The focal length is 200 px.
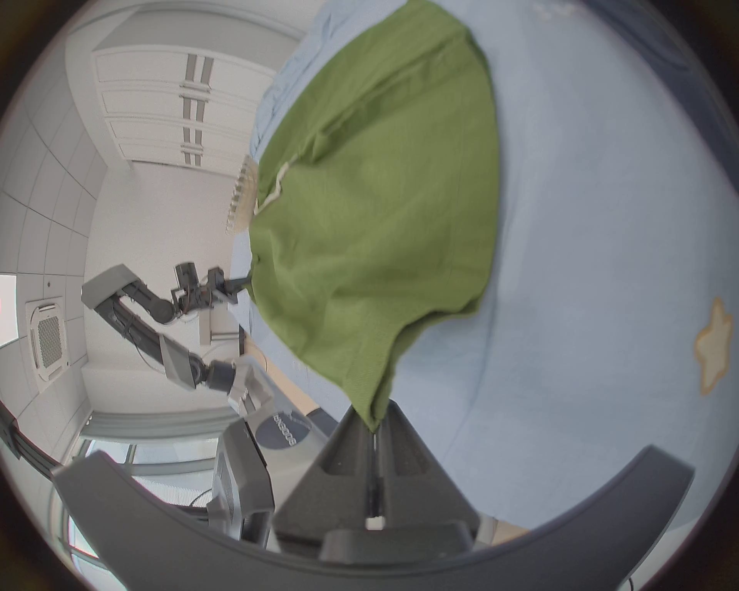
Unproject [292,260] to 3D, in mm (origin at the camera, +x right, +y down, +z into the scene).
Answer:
(-81, -38, 204)

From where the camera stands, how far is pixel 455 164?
0.328 ft

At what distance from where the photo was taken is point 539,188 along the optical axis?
6.9 centimetres

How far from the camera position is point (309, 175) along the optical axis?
0.643ft

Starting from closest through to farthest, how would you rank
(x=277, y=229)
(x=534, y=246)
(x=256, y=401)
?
1. (x=534, y=246)
2. (x=277, y=229)
3. (x=256, y=401)

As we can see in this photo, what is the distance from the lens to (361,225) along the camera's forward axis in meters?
0.153

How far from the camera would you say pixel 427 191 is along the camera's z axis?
0.107 meters

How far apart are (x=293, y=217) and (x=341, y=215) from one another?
0.103m

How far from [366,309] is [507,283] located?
0.249ft

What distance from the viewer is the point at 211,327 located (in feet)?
9.199

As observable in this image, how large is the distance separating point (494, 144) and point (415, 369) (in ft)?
0.463

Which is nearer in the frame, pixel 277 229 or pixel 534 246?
pixel 534 246

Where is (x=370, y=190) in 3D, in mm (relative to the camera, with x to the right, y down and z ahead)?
(2, -85, 150)

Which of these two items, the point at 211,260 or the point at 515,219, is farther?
the point at 211,260

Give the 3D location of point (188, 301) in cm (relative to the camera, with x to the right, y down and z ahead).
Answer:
(-40.1, 1.1, 35.1)

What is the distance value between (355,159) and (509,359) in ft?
0.640

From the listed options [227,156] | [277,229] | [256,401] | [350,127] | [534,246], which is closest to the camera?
[534,246]

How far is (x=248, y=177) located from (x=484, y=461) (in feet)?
2.299

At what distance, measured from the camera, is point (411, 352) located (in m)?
0.123

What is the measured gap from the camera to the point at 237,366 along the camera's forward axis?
17.49 inches

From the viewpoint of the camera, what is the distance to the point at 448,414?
100mm

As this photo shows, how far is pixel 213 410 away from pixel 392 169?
12.567 feet

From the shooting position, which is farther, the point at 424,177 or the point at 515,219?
the point at 424,177
